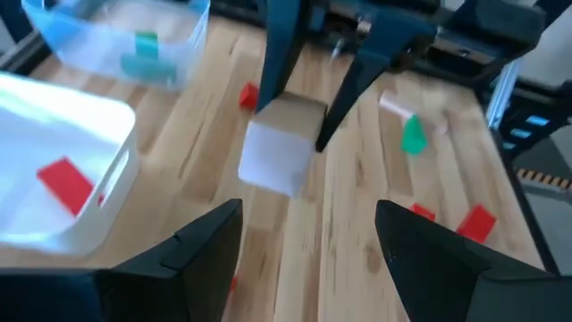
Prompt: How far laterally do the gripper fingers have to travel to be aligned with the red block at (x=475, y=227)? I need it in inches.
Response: Right: 9.4 in.

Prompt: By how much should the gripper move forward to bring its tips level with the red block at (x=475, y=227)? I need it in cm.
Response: 23.5 cm.

